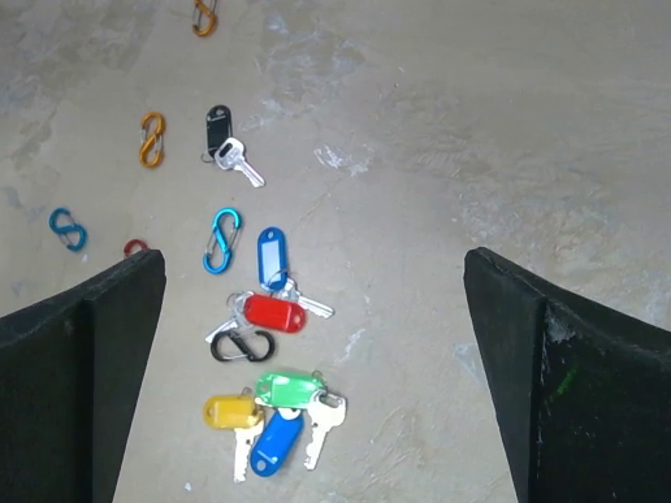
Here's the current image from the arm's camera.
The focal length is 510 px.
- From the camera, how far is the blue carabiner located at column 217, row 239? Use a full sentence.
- The depth of the blue carabiner located at column 217, row 239 is 40.0 cm.
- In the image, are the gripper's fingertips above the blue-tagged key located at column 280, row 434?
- Yes.
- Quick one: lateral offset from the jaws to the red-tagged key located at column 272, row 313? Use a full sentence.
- Measured sideways from the fingers, the position of the red-tagged key located at column 272, row 313 is 3.1 cm left.
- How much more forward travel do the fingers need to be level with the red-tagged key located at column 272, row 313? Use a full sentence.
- Along where the gripper points, the separation between its tips and the red-tagged key located at column 272, row 313 is 8.7 cm.
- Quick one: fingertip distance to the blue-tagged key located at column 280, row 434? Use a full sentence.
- Right now, the blue-tagged key located at column 280, row 434 is 23.8 cm from the gripper tips.
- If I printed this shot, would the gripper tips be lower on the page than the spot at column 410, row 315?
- No.
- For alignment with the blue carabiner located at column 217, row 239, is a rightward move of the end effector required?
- No.
